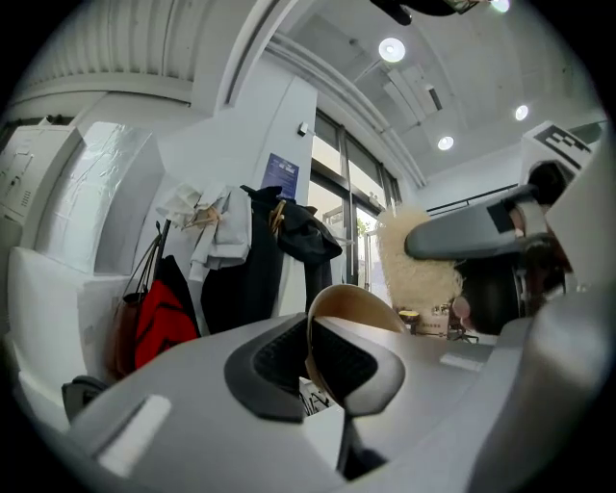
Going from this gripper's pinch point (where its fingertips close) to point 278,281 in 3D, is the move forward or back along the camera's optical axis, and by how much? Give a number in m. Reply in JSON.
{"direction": "forward", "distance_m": 0.463}

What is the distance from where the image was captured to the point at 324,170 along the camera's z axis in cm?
204.8

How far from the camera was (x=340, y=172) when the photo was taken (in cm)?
252.4

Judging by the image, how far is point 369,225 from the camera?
3015 millimetres

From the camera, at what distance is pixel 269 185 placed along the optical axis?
1112 mm

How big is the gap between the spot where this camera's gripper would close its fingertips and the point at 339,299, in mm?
37

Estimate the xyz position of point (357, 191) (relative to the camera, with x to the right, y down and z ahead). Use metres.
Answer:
(0.950, -0.961, 2.502)

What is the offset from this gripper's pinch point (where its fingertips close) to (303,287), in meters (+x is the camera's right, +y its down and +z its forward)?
(-0.019, 0.138, 0.496)

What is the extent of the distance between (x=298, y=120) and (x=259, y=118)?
1.931 ft

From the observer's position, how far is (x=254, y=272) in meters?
0.551

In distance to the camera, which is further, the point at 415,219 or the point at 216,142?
the point at 216,142

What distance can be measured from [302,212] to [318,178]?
63.91 inches

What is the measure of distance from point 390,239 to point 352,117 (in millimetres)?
4185

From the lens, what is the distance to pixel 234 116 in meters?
1.032

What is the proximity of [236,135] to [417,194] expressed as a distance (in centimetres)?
629.8

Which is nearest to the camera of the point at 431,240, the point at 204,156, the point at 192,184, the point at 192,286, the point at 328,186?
the point at 431,240

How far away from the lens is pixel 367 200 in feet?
8.652

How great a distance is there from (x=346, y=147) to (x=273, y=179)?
2494 millimetres

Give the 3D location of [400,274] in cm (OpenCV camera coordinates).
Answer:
(7.4, 2.5, 10.0)

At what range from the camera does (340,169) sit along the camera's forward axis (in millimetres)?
2561

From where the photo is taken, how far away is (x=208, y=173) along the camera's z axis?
84.7 cm

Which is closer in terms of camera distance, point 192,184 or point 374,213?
point 192,184

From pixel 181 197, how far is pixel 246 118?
3.948ft

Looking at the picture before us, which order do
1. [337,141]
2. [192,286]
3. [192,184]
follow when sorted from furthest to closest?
[337,141]
[192,286]
[192,184]

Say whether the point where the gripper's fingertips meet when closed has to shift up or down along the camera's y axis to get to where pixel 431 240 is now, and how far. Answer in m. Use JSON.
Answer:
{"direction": "up", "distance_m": 0.055}

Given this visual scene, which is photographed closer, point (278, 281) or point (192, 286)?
point (278, 281)

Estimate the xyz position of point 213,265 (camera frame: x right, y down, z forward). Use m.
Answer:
(-0.389, 0.094, 0.542)
